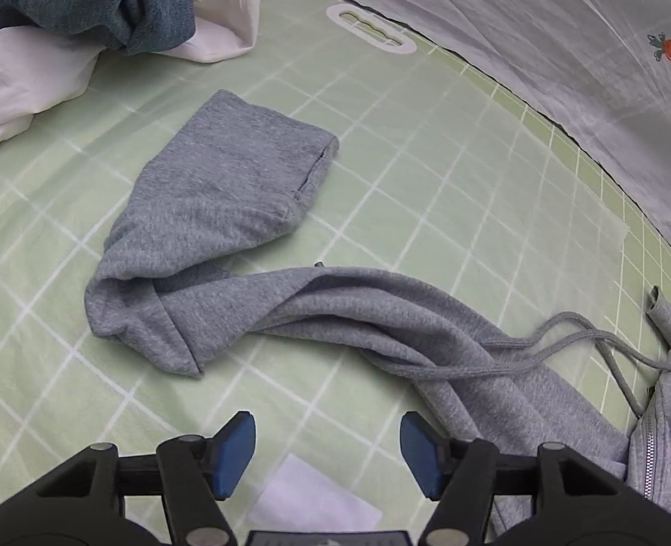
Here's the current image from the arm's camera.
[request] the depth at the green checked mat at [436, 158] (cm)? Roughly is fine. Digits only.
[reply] 30
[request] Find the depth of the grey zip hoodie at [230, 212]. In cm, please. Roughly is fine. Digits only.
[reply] 20
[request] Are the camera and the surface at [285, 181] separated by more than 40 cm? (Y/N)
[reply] N
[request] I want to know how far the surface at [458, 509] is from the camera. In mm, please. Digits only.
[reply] 63
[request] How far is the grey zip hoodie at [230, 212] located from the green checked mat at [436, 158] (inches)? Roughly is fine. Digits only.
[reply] 7
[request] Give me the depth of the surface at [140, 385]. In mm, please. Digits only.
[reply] 173
